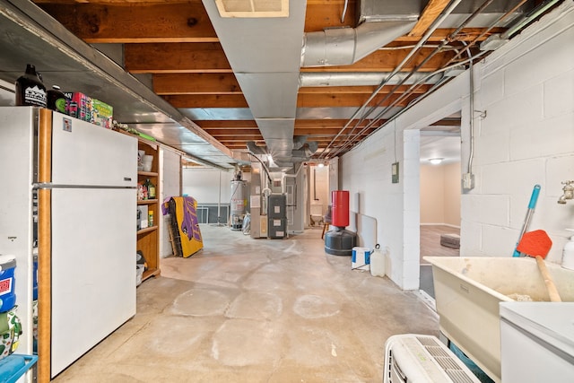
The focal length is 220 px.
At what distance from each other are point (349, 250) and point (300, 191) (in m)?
2.84

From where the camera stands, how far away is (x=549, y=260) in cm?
117

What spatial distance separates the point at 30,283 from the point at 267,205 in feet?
15.4

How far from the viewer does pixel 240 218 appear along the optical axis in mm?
7312

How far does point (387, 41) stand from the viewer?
1.28m

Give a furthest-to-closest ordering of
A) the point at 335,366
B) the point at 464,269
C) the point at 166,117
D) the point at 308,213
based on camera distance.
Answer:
the point at 308,213
the point at 166,117
the point at 335,366
the point at 464,269

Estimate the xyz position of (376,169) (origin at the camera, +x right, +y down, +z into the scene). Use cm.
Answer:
(145, -36, 363)

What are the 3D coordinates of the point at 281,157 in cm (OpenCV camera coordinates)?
(-11, -66, 433)

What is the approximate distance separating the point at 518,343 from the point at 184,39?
212 centimetres

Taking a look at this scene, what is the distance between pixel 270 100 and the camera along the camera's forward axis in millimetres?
1917

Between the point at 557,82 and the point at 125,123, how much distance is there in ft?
12.7

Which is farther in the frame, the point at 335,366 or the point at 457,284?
the point at 335,366

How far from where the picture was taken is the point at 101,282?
176cm

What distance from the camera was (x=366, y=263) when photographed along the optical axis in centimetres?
348

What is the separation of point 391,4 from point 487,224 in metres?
1.55

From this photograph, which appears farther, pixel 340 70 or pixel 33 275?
pixel 340 70

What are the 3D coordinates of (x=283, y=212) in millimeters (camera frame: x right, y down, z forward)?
(-83, 544, 5895)

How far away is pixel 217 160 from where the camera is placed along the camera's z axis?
5617mm

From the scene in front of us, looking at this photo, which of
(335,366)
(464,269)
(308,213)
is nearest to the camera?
(464,269)

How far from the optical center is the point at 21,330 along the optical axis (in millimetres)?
1319

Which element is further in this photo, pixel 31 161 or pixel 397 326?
pixel 397 326

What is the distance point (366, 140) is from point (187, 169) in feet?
22.6

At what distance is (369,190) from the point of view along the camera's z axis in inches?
155
